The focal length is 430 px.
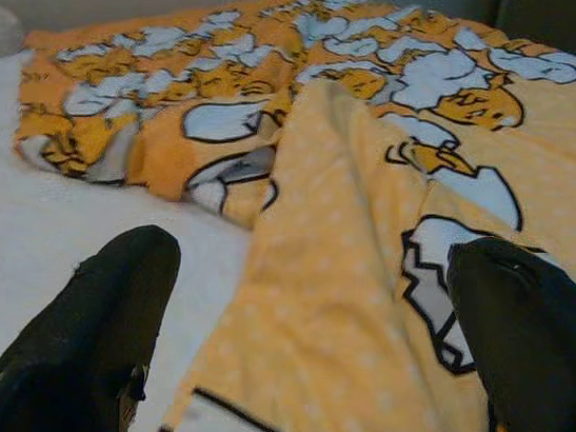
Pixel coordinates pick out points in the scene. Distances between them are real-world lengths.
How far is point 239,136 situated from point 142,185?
149 millimetres

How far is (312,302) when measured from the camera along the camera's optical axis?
325mm

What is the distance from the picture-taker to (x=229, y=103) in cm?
52.2

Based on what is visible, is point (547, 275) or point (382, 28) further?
point (382, 28)

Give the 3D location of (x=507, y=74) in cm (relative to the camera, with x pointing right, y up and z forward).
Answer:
(32.6, 21.1, 65.2)

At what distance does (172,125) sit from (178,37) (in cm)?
58.5

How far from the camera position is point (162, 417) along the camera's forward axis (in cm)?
28.6

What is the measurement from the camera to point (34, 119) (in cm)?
68.3

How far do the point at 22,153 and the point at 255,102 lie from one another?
0.335m

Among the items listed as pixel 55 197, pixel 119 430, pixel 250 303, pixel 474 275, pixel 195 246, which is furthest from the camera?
pixel 55 197

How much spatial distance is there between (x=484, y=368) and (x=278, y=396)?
220 mm

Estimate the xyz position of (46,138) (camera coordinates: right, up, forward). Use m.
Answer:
(-0.317, 0.101, 0.560)

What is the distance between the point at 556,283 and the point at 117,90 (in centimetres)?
79.7

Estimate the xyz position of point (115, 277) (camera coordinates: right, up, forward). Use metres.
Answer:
(-0.030, -0.011, 0.074)

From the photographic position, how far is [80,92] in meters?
0.763

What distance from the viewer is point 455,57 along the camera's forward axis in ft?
2.384

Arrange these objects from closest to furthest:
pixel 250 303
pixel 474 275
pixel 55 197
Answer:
pixel 474 275
pixel 250 303
pixel 55 197

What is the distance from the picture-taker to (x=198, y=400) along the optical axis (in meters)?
0.285

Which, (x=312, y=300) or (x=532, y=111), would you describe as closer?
(x=312, y=300)

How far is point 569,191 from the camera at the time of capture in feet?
1.418

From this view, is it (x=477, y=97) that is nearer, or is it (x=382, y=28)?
(x=477, y=97)

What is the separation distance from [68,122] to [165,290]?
666 mm

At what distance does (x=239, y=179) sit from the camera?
0.452 meters
